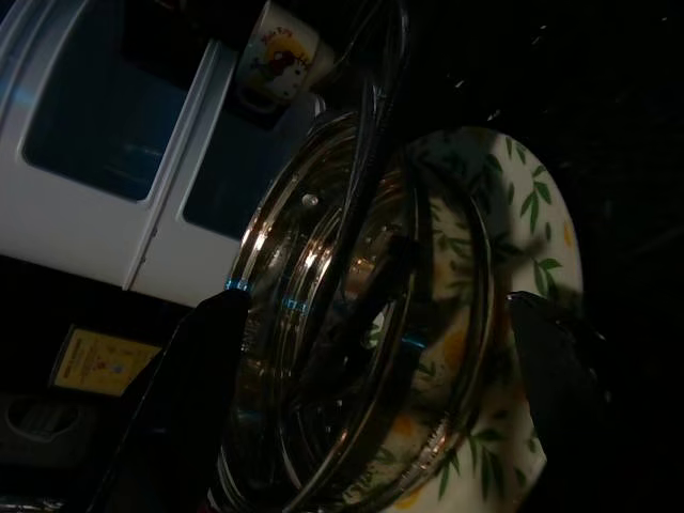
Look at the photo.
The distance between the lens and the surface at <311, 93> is 42 cm.
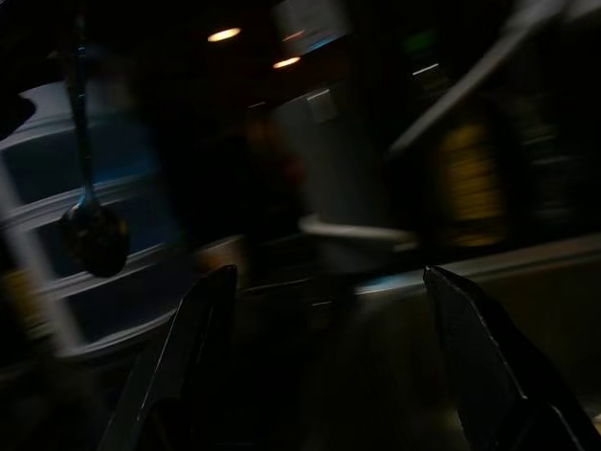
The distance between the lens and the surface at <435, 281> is 10 cm.
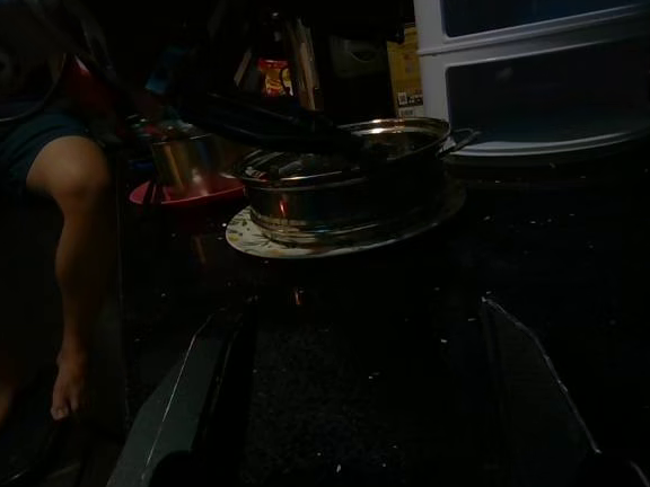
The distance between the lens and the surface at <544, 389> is 8 cm.
